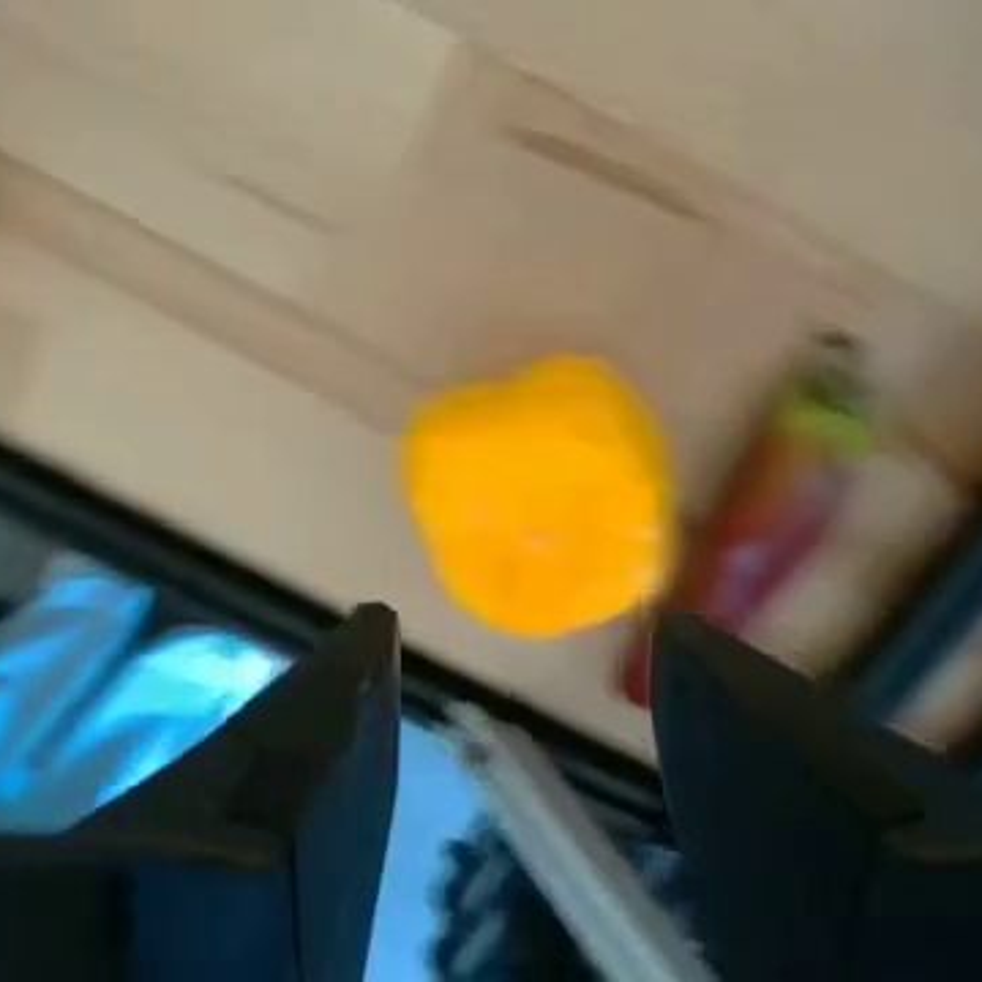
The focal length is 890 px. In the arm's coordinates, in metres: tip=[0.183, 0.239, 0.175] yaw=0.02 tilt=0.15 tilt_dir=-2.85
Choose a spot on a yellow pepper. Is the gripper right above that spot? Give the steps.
Yellow pepper: at (541, 497)
Spot straight below the gripper: (553, 369)
Error right in the image ≈ -0.002 m
Error up in the image ≈ -0.026 m
Image right, in the arm's axes = (cos(yaw), sin(yaw)) = (cos(0.02), sin(0.02)) = (1.000, 0.020)
Image up, in the arm's axes = (-sin(yaw), cos(yaw)) = (-0.020, 1.000)
Move = error right × image right + error up × image up = -0.002 × (1.000, 0.020) + (-0.026) × (-0.020, 1.000) = (-0.001, -0.026) m
Target = tip + move = (0.183, 0.239) + (-0.001, -0.026) = (0.182, 0.213) m
Distance to move = √((-0.001)² + (-0.026)²) = 0.026 m
Lined up (within 0.02 m)? 0.026 ≥ 0.02, so no
